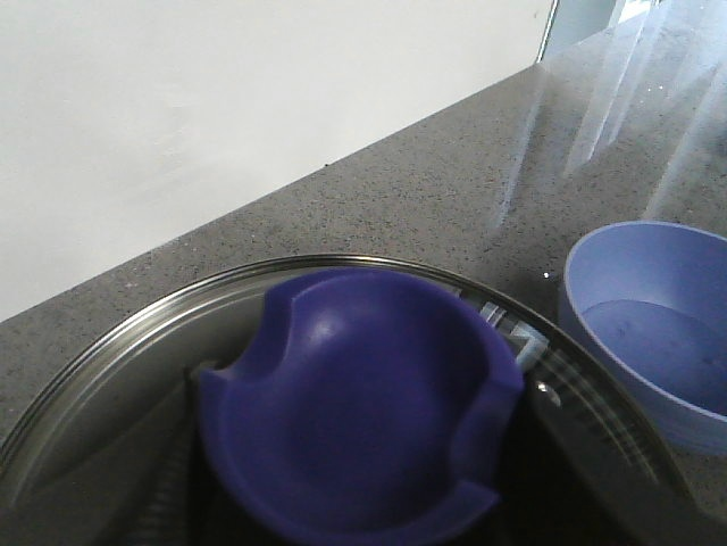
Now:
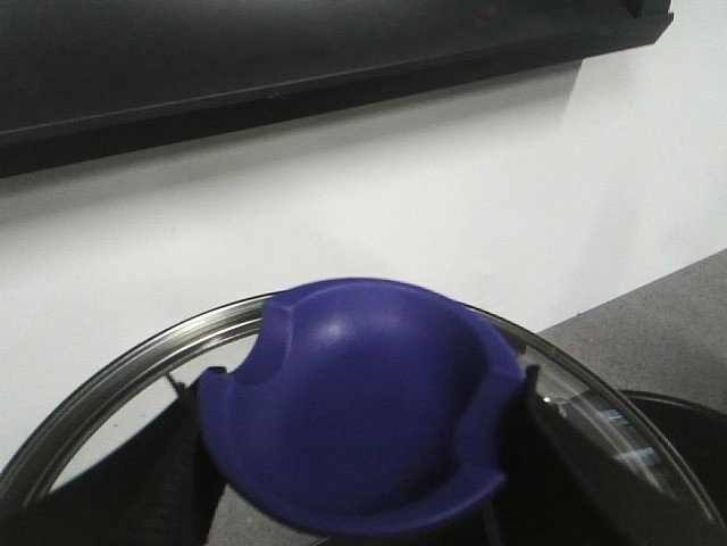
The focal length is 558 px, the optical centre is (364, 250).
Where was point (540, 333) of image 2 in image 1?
[276, 192]
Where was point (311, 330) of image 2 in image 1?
moved
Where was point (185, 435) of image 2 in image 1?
on the gripper
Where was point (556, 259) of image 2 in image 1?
[288, 88]
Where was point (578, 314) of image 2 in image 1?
[326, 165]
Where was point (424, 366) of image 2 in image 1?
moved
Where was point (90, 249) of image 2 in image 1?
out of view
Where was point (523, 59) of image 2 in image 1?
out of view
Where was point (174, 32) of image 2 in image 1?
out of view
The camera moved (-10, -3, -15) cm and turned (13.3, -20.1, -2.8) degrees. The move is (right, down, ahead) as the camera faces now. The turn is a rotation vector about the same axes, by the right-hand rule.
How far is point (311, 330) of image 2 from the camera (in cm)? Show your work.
Match in image 1: it moved, so can't triangulate
Estimated depth ≈ 12.0 cm
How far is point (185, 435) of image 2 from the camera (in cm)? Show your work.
Match in image 1: it moves with the camera, so can't triangulate
Estimated depth ≈ 10.0 cm
